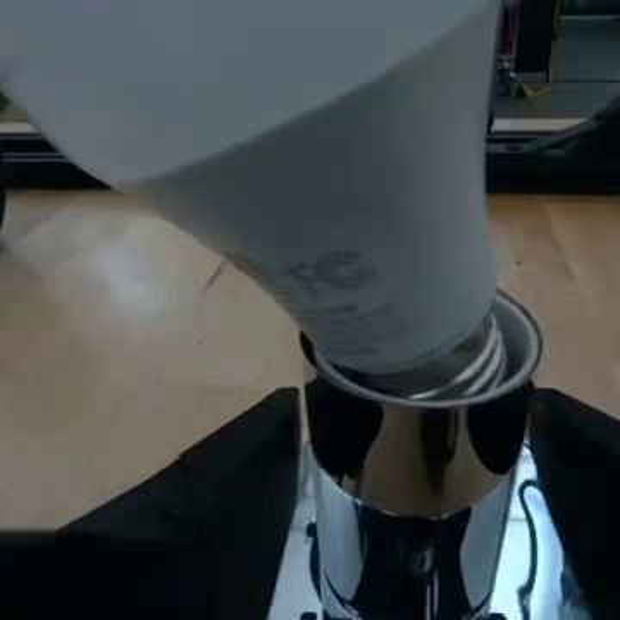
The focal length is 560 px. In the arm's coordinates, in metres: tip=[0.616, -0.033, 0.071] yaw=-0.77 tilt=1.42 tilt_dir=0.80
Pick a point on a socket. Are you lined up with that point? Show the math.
Socket: at (414, 452)
Where the gripper would land, going straight down: (406, 591)
Offset right in the picture: about -0.002 m
Offset up in the picture: about -0.023 m, ignoring height (the point only appears above the landing spot because of the viewpoint)
Picture right, in the arm's axes = (cos(yaw), sin(yaw)) = (cos(-0.77), sin(-0.77)) = (0.718, -0.696)
Picture up, in the arm's axes = (-sin(yaw), cos(yaw)) = (0.696, 0.718)
Move = offset right * picture right + offset up * picture up = -0.002 * (0.718, -0.696) + (-0.023) * (0.696, 0.718) = (-0.017, -0.015) m
New position = tip + move = (0.616, -0.033) + (-0.017, -0.015) = (0.599, -0.048) m
Distance to move = sqrt((-0.017)^2 + (-0.015)^2) = 0.023 m
Lined up (within 0.02 m)? 0.023 >= 0.02, so no
